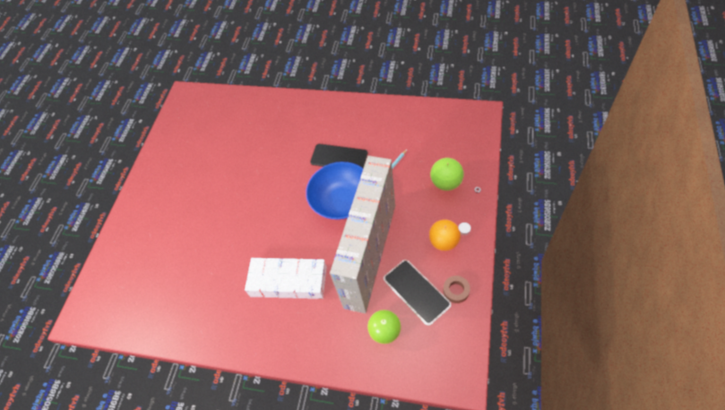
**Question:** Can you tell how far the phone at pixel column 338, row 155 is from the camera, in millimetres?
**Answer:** Roughly 1324 mm

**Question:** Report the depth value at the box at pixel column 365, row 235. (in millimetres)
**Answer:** Roughly 985 mm

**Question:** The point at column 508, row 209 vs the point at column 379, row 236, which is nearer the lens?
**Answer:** The point at column 379, row 236

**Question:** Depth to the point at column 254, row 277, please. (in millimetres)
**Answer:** Roughly 1130 mm

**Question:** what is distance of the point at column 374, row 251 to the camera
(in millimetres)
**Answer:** Roughly 1067 mm

